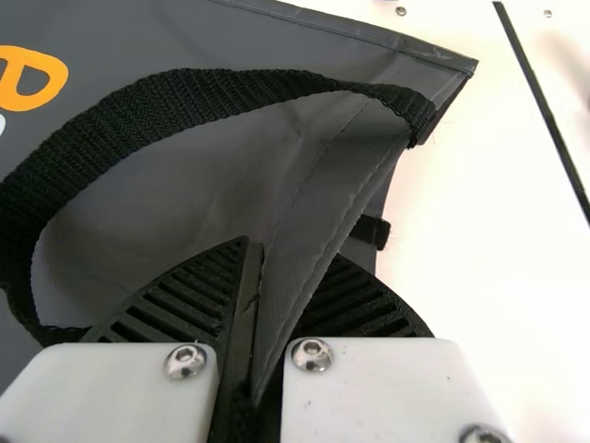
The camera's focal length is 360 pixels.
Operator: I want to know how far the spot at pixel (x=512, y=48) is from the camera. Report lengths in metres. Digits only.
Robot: 0.482
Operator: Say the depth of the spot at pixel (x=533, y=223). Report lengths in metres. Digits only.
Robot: 0.407
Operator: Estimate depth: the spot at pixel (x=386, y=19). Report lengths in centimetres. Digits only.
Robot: 43.9
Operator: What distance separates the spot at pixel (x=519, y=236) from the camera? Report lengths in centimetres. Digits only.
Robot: 39.7
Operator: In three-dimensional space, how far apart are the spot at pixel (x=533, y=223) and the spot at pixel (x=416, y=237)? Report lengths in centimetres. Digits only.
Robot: 15.4
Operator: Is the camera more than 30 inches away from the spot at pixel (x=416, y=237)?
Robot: no
